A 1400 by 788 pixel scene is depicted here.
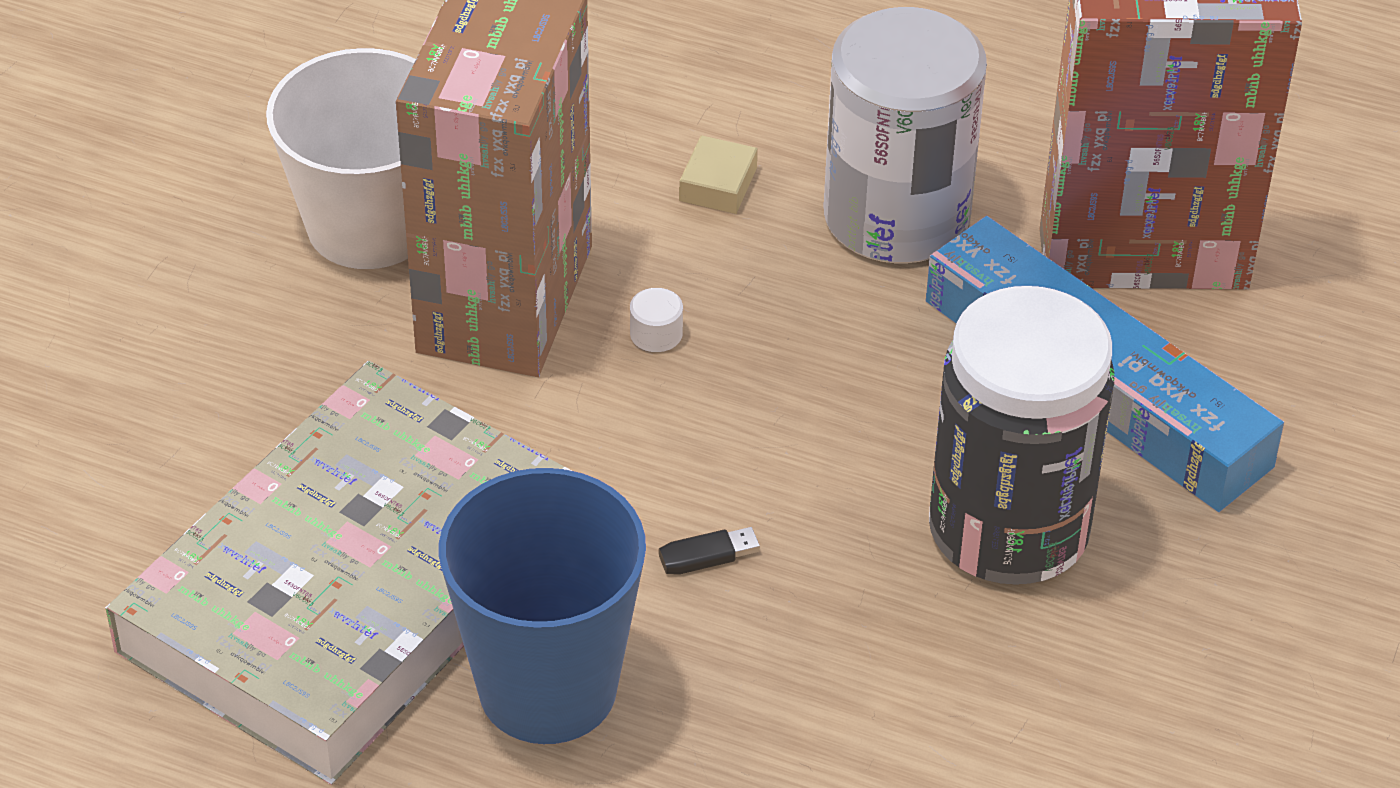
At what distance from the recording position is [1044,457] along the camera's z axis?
1.366 meters

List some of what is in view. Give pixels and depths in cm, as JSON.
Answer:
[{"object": "book", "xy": [321, 574], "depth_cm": 139.4}]

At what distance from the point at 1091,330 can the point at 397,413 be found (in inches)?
12.72

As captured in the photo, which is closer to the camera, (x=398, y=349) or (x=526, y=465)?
(x=526, y=465)

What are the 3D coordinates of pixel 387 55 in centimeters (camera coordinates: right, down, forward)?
(-15.4, -16.6, 155.9)

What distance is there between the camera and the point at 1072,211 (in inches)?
60.04

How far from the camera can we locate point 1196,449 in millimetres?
1453

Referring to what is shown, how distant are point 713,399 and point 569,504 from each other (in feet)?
0.561

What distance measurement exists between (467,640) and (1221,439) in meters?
0.367

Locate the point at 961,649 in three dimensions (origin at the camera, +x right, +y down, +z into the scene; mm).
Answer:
(116, 114, 1411)

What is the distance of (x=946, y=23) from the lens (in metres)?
1.530

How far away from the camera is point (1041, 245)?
1581 mm

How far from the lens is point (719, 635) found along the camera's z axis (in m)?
1.415

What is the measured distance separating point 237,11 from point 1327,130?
22.81 inches

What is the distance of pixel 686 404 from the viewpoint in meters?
1.509

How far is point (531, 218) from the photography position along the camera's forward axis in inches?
56.71

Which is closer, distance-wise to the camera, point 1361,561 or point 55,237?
point 1361,561
